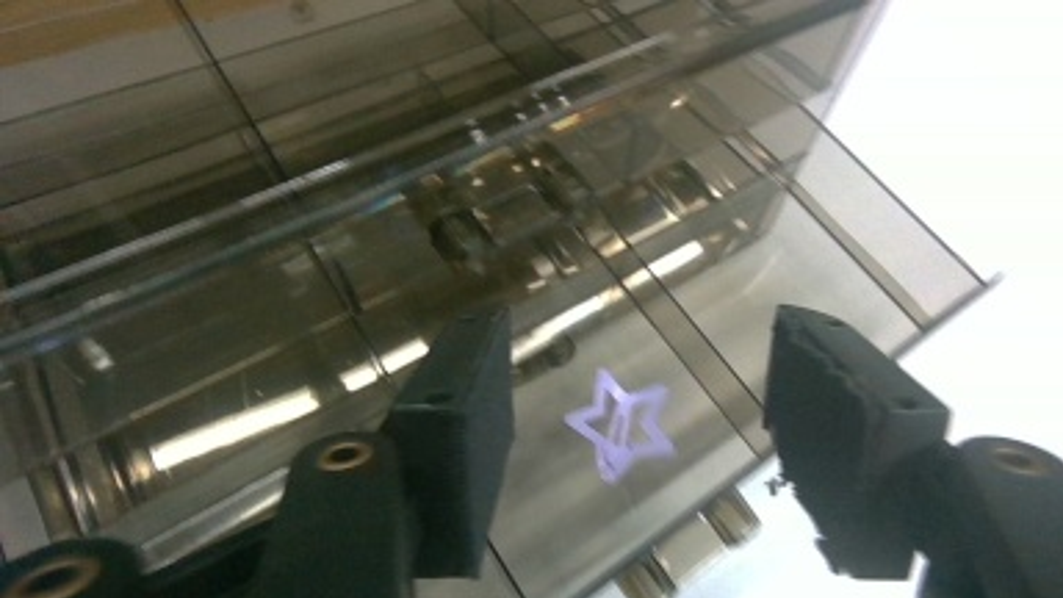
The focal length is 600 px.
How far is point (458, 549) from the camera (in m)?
0.080
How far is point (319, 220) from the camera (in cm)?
10.3
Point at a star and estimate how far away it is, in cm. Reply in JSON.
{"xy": [621, 408], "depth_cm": 20.0}
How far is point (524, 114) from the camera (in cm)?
11.5
